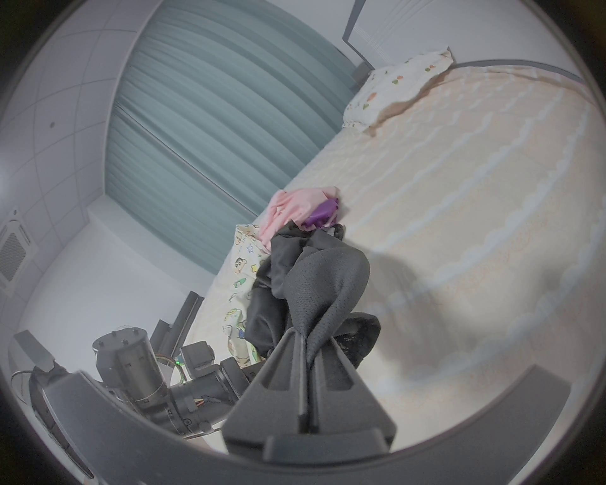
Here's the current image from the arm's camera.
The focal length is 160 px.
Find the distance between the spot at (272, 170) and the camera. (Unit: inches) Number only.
59.1

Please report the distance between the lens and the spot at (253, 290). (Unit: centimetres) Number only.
31.6

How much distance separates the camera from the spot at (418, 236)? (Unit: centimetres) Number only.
16.7

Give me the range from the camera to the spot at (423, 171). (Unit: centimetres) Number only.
20.6

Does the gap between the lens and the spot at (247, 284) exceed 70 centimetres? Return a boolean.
false

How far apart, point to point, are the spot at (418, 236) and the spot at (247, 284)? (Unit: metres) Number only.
0.356

